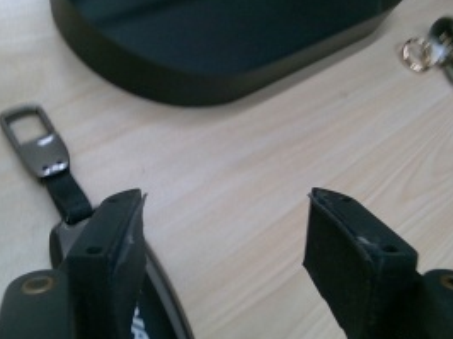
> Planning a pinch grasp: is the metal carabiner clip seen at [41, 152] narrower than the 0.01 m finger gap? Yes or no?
no
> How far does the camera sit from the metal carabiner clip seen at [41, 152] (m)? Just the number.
0.169
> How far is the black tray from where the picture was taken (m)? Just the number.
0.235
